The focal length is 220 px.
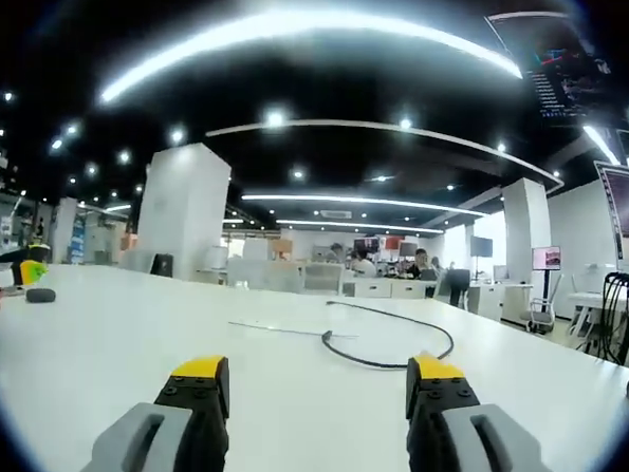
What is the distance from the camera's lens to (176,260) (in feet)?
8.238

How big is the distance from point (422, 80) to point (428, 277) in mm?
2585

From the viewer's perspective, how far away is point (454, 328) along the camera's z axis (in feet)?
1.544

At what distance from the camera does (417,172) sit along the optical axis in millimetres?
3992

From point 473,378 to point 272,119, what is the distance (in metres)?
2.936

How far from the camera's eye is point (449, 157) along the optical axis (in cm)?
312.1

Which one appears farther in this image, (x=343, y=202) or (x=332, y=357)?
(x=343, y=202)

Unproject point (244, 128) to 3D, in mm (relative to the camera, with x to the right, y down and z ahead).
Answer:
(-960, -1510, 2758)

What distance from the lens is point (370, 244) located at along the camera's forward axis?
4976 millimetres

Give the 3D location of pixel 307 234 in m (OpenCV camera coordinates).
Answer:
(-0.183, -0.025, 5.560)

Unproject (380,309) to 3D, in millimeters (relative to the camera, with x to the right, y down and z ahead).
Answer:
(230, 257, 732)

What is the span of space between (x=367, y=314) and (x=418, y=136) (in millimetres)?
3116

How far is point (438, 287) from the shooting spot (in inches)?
82.12

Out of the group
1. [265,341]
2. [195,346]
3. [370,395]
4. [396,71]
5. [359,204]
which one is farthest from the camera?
[359,204]

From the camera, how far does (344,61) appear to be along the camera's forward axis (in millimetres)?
1787

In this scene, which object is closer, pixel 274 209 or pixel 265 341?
pixel 265 341

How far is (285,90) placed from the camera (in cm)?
230.5

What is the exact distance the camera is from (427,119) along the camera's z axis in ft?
8.039

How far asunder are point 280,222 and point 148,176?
3.184 metres

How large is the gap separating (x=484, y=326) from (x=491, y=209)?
6025 mm

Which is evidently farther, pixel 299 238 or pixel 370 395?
pixel 299 238

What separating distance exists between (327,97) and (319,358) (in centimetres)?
283.0

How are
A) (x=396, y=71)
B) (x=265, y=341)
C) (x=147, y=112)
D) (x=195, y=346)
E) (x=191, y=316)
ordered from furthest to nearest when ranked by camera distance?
(x=147, y=112)
(x=396, y=71)
(x=191, y=316)
(x=265, y=341)
(x=195, y=346)
